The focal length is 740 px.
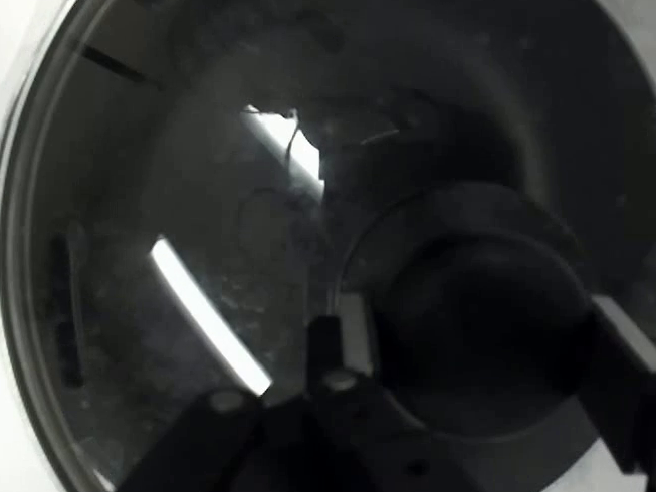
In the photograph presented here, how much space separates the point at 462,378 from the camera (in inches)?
6.11

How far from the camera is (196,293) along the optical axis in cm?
21.2

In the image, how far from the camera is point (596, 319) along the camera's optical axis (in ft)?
0.51

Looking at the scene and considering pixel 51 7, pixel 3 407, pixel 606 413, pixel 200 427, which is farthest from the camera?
pixel 3 407

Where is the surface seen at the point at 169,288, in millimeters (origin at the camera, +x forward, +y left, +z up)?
(212, 46, -12)

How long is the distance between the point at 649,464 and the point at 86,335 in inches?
5.88

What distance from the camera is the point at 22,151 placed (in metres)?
0.20

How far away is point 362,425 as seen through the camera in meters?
0.11

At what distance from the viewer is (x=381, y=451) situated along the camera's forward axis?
0.327 ft

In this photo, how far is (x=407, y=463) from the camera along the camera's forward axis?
0.10 meters

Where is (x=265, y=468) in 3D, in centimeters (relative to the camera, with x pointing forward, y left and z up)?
(11.3, 1.0, -3.4)

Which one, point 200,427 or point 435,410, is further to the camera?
point 435,410

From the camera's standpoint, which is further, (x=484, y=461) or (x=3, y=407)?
(x=3, y=407)

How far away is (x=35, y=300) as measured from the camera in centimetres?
20.4

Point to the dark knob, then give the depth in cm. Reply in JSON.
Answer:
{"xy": [480, 379], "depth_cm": 15.5}

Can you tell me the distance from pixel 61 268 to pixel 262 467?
11.8 centimetres

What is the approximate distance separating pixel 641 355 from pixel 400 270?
0.05 metres
